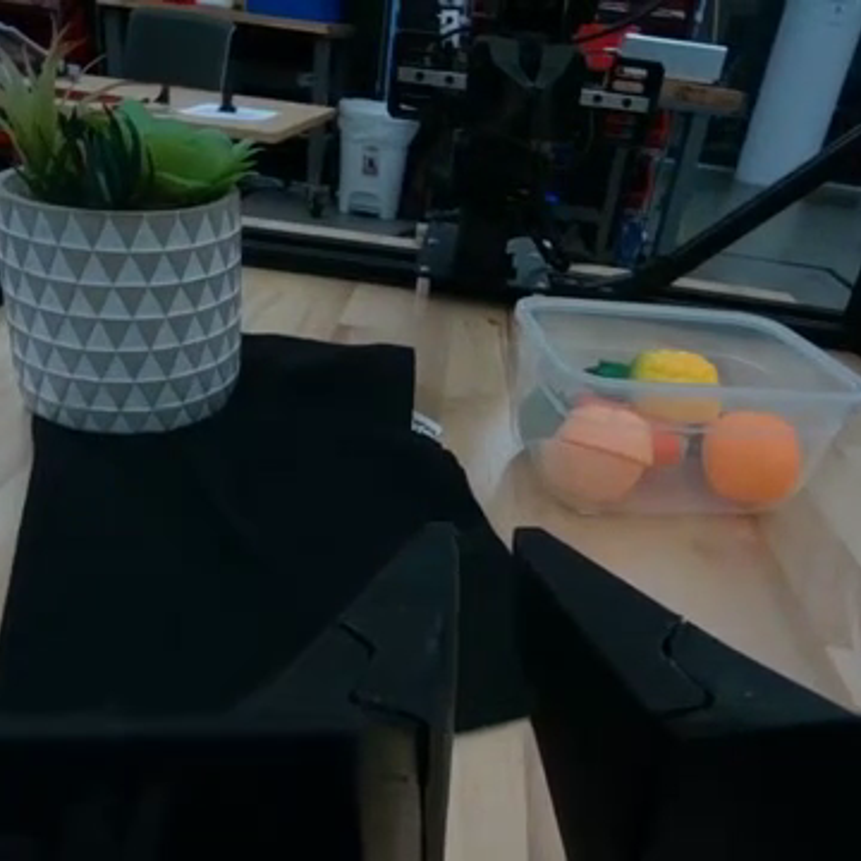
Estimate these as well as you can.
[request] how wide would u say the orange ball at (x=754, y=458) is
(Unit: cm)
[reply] It's about 5.4 cm across.
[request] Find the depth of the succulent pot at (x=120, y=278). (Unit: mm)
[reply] Maybe 402 mm.
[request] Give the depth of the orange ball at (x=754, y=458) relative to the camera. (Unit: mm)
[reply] It's about 412 mm away.
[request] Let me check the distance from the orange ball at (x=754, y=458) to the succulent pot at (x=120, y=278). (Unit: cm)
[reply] It's about 34.7 cm.
